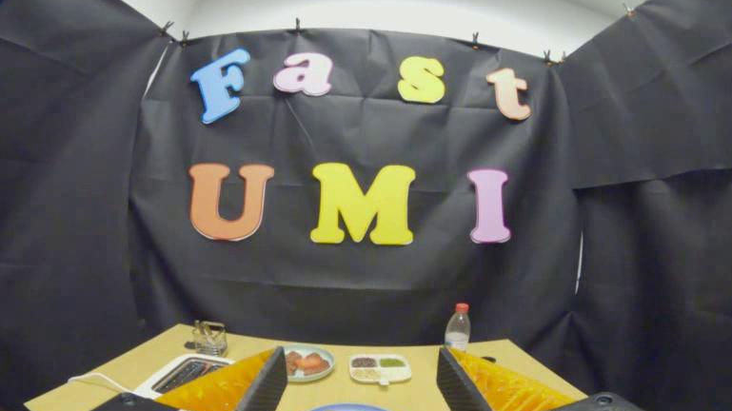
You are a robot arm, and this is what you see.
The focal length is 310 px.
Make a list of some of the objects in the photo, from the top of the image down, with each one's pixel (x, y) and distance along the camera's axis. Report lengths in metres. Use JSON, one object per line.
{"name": "pink letter", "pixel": [308, 73], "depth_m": 1.063}
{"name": "blue letter", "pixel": [213, 80], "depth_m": 1.017}
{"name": "yellow letter", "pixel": [420, 82], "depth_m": 1.099}
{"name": "orange letter", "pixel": [506, 86], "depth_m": 1.116}
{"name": "orange letter", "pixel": [207, 178], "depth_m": 1.002}
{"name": "yellow letter", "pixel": [385, 199], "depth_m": 1.081}
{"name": "pink letter", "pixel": [490, 227], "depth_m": 1.088}
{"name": "plastic bottle", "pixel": [457, 334], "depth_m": 0.702}
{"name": "plate of red food", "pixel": [305, 363], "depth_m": 0.702}
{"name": "white divided tray", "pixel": [378, 374], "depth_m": 0.688}

